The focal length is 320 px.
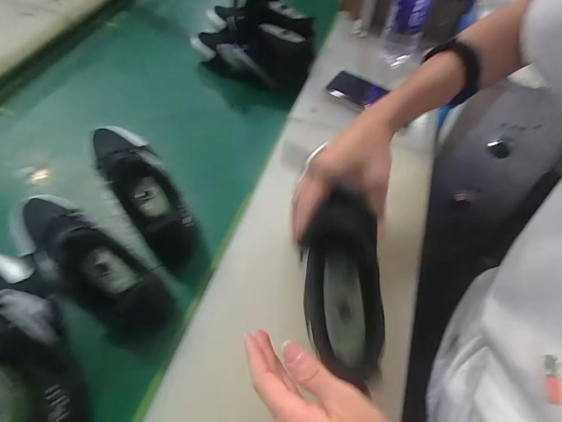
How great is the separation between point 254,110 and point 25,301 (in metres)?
0.45

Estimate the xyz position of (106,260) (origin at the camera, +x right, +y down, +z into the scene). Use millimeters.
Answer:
(-187, 53, 339)

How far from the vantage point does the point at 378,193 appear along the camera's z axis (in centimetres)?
29.4

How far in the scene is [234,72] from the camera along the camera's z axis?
0.65m

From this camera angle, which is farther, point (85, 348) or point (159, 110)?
point (159, 110)

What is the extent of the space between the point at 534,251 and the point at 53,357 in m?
0.50

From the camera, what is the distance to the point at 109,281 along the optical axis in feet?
1.08

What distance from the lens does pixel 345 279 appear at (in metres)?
0.26

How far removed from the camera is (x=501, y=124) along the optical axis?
0.48 metres

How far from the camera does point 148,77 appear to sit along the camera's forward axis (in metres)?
0.65

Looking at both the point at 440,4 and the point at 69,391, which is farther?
the point at 440,4

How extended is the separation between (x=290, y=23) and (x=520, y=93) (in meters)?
0.44

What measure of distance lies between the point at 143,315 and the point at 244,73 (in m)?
0.49

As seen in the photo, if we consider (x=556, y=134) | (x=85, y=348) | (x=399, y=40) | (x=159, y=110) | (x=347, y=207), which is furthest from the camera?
(x=159, y=110)

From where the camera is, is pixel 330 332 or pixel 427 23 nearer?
pixel 330 332

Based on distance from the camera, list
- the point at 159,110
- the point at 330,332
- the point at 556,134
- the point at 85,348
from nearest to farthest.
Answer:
the point at 330,332 < the point at 85,348 < the point at 556,134 < the point at 159,110

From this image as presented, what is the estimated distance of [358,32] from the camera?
2.222ft

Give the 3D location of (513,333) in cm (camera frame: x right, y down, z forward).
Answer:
(21.9, 11.5, 29.9)

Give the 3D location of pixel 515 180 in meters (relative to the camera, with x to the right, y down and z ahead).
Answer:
(0.391, -0.051, 0.529)

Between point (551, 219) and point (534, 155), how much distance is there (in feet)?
0.90

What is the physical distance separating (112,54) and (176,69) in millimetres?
173

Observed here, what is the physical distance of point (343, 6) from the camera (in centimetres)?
73.0

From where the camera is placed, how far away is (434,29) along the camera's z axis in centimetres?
62.7
